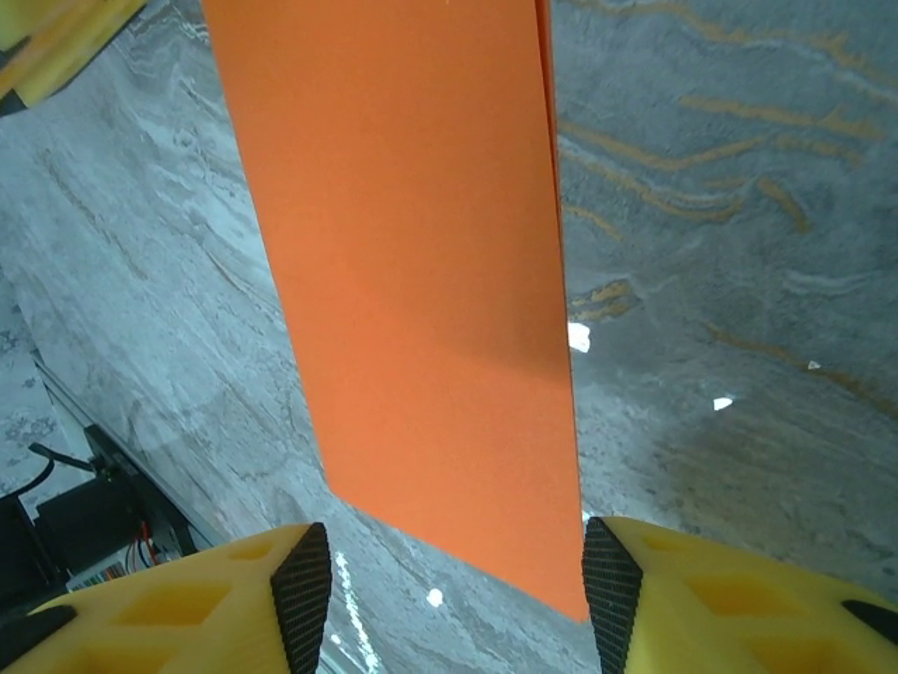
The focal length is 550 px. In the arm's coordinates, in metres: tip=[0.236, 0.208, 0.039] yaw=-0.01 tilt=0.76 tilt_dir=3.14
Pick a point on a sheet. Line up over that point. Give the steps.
Sheet: pixel (407, 254)
Going straight down, the gripper lands at: (553, 464)
Error right in the image ≈ -0.039 m
Error up in the image ≈ 0.037 m
Image right, in the arm's axes = (cos(yaw), sin(yaw)) = (cos(-0.01), sin(-0.01)) = (1.000, -0.010)
Image up, in the arm's axes = (-sin(yaw), cos(yaw)) = (0.010, 1.000)
Move = error right × image right + error up × image up = -0.039 × (1.000, -0.010) + 0.037 × (0.010, 1.000) = (-0.039, 0.037) m
New position = tip + move = (0.236, 0.208) + (-0.039, 0.037) = (0.197, 0.245) m
Length of the move = √((-0.039)² + 0.037²) = 0.054 m
Already lined up (within 0.02 m)? 0.054 ≥ 0.02, so no
